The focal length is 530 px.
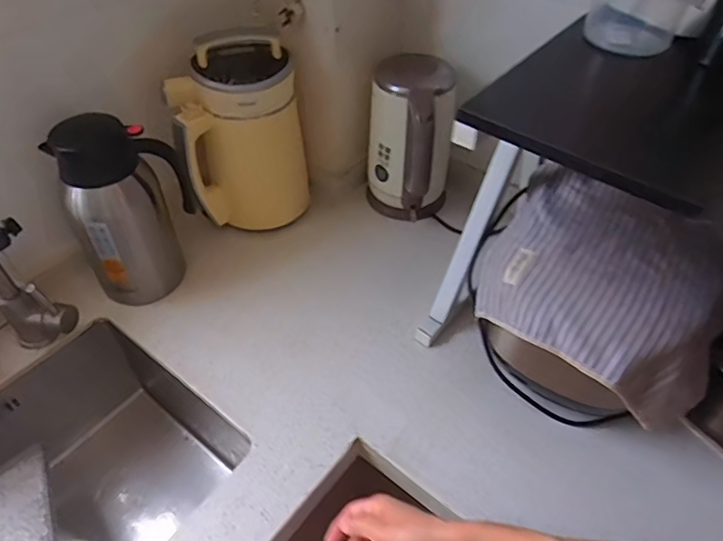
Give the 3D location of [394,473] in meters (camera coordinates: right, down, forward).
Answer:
(0.043, 0.261, 0.681)

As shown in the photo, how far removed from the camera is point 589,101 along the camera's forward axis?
0.631 m

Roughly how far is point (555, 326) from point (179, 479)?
2.126ft

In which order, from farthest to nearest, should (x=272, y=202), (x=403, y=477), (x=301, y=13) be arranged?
(x=272, y=202) > (x=301, y=13) > (x=403, y=477)

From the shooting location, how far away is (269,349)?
79.4 centimetres

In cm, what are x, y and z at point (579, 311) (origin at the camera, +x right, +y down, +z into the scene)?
(23.8, 4.5, 57.8)

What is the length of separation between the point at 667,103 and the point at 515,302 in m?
0.283

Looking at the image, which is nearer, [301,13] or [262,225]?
[301,13]

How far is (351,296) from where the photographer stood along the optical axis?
86.9 centimetres

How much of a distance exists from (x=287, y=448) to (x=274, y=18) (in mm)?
633

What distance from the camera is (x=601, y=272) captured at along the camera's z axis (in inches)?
23.50

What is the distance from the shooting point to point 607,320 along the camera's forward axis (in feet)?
1.884

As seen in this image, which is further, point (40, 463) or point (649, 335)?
point (40, 463)

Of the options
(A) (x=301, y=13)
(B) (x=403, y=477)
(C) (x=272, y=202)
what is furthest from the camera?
(C) (x=272, y=202)

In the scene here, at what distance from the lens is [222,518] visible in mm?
615

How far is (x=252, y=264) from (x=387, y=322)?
0.268 metres

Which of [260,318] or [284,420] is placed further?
[260,318]

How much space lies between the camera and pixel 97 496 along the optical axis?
0.863 m

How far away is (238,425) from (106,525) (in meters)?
0.335

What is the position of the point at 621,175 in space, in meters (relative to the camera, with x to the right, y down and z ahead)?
(0.219, -0.080, 0.446)

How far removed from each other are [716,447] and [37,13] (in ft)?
3.716

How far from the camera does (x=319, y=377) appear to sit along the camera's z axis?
75.5 centimetres

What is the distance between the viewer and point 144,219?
756mm
